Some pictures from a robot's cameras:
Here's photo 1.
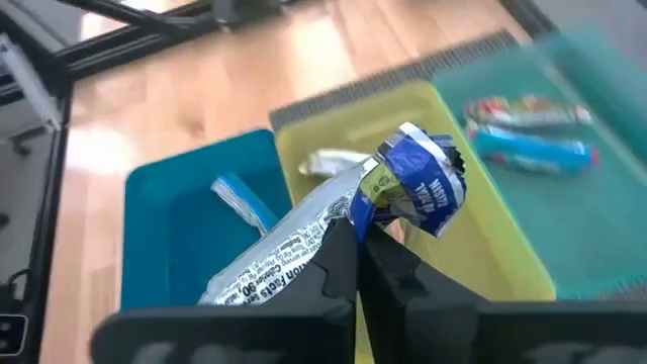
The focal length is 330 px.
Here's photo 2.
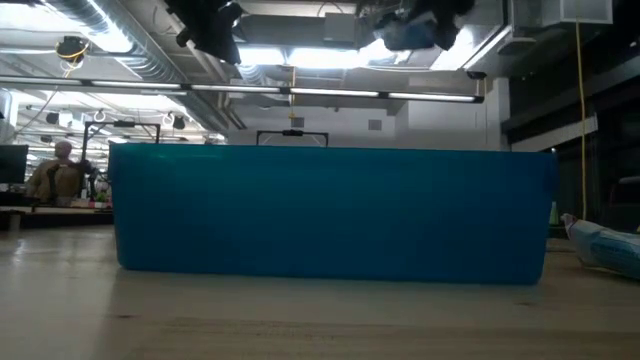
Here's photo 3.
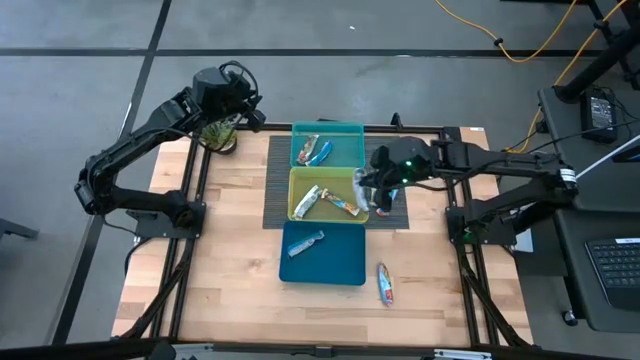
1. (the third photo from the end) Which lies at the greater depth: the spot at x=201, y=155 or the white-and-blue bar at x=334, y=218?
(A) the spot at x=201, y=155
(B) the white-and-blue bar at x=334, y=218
(A) the spot at x=201, y=155
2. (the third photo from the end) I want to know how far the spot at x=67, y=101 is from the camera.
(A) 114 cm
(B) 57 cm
(B) 57 cm
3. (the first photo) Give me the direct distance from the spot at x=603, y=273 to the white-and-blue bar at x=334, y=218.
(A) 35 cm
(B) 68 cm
(A) 35 cm
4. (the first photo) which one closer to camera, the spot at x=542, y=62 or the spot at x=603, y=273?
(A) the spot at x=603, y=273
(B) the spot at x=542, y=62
(A) the spot at x=603, y=273
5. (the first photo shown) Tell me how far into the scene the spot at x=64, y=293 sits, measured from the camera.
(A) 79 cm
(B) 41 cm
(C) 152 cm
(B) 41 cm
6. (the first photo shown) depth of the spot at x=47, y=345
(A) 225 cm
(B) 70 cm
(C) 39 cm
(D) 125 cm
(C) 39 cm
